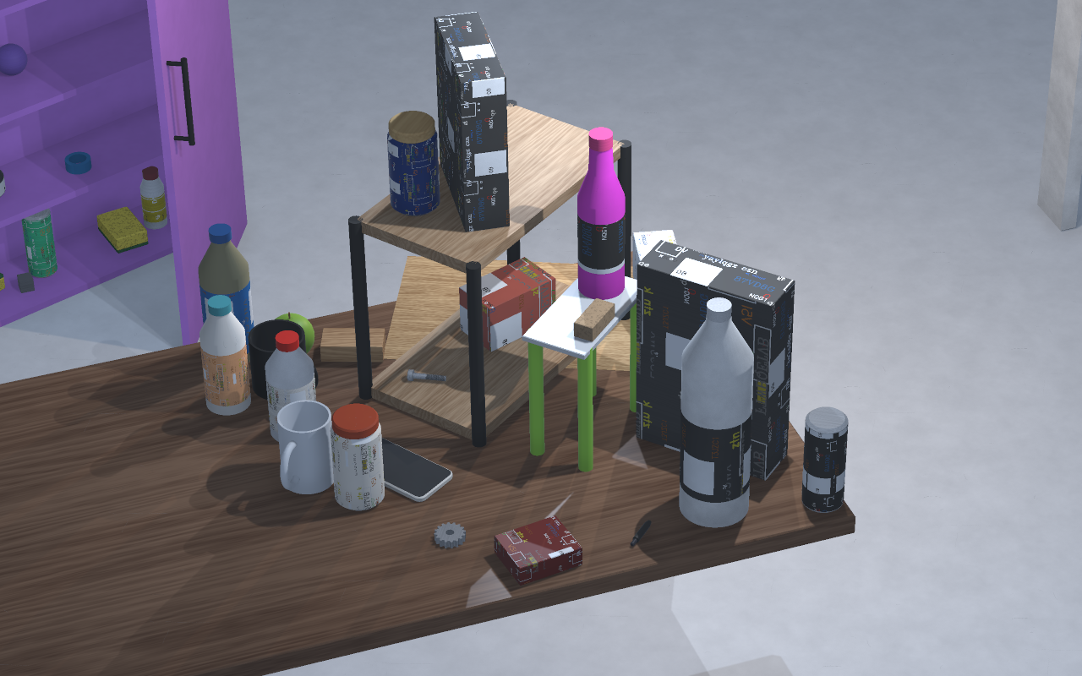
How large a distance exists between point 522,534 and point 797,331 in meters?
1.748

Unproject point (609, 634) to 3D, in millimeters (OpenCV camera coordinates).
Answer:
(108, 467, 4688)

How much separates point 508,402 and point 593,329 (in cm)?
24.8

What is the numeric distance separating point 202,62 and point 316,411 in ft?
5.127

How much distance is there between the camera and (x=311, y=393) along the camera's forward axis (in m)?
3.851

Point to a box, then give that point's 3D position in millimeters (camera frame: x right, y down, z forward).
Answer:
(679, 318), at (173, -25, 3732)

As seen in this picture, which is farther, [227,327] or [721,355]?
[227,327]

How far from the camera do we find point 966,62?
609.3 centimetres

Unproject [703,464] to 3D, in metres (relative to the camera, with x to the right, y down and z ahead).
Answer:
(0.201, 0.156, 3.674)

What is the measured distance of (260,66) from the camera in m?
6.122

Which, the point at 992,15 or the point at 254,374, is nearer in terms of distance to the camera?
the point at 254,374

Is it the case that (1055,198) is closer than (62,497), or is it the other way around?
(62,497)

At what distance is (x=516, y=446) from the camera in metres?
3.869

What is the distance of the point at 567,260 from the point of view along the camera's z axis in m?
5.533

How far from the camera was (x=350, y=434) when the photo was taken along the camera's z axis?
3691 millimetres

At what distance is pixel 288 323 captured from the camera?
396.6 cm

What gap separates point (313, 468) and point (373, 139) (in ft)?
7.172

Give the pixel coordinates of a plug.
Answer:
[641,532]

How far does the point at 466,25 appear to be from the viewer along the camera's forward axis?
12.317 feet
